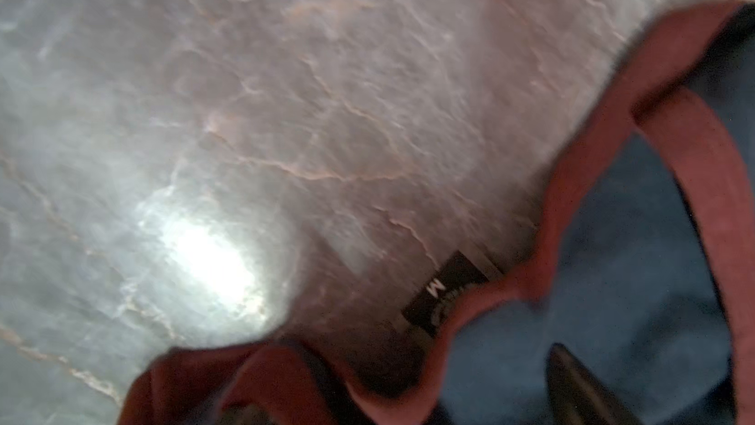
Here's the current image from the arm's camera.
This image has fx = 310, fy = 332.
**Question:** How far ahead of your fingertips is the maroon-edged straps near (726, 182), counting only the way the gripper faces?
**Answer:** 1.3 inches

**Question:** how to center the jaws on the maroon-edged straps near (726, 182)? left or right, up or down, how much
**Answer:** right: 4.1 inches and up: 1.6 inches

